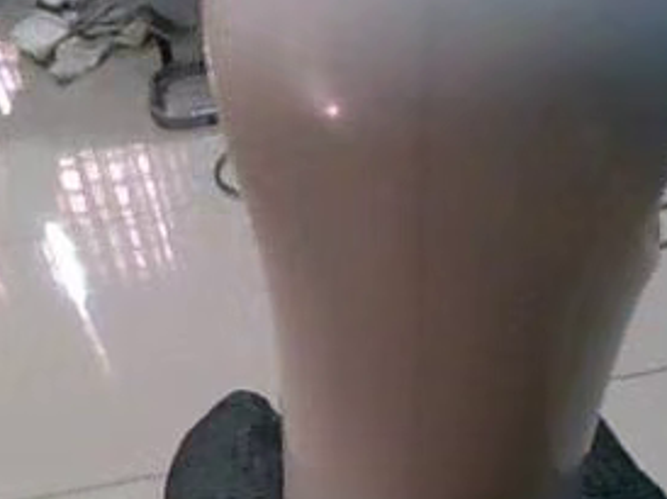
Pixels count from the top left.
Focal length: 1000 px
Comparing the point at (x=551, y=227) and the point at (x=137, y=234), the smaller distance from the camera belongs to the point at (x=551, y=227).
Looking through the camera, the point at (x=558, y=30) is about 2.6 inches away.
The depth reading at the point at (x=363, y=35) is 2.7 inches.
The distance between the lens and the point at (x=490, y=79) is 2.7 inches.
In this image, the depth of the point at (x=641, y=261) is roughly 2.8 inches.
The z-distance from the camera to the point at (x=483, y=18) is 2.6 inches.
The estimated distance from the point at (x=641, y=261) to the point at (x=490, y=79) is 0.7 inches.
